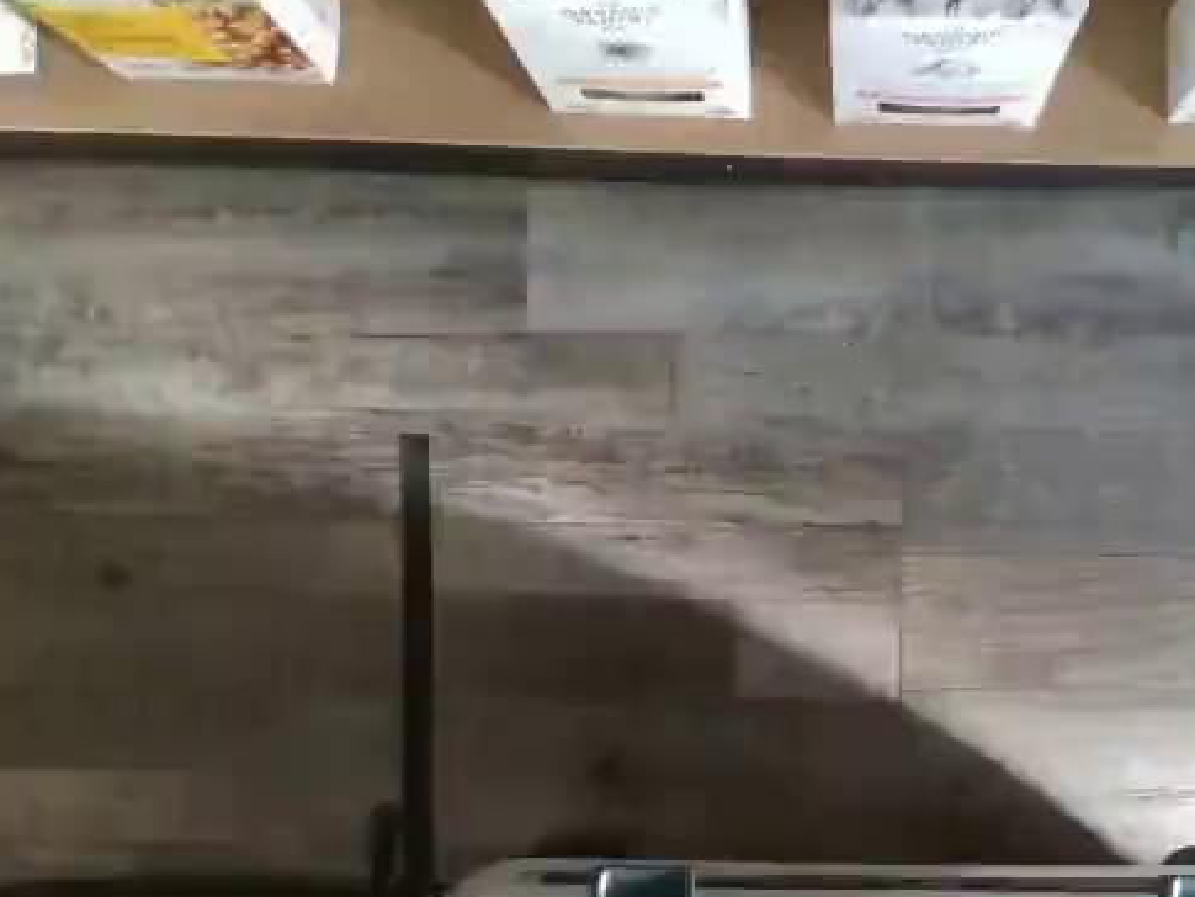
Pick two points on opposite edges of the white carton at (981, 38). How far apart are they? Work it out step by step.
Actual size ~ 11.8 cm
Edges: (834, 38), (1073, 38)
Size in the image = 1073 - 834 = 239 px
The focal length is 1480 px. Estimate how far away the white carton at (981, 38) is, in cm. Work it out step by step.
Depth = focal length * actual size / size in the image = 1480 * 11.8 / 239 = 73.1 cm
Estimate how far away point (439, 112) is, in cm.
89.8
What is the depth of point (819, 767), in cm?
95.9
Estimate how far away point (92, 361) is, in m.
0.975
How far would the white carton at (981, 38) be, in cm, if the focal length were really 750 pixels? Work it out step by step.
Depth = focal length * actual size / size in the image = 750 * 11.8 / 239 = 37.0 cm
